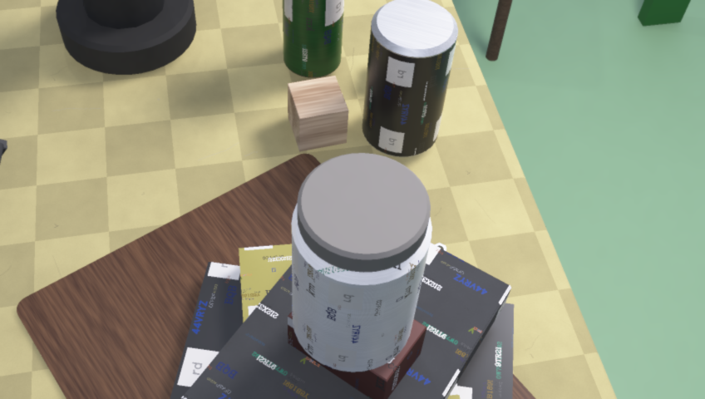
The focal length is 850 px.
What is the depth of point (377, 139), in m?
0.71
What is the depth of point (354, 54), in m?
0.79
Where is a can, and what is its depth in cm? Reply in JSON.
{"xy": [407, 76], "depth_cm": 63.9}
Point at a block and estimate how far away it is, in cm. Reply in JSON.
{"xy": [317, 113], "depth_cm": 68.8}
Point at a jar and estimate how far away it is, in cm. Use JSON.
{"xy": [358, 259], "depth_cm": 40.1}
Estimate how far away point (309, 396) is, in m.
0.52
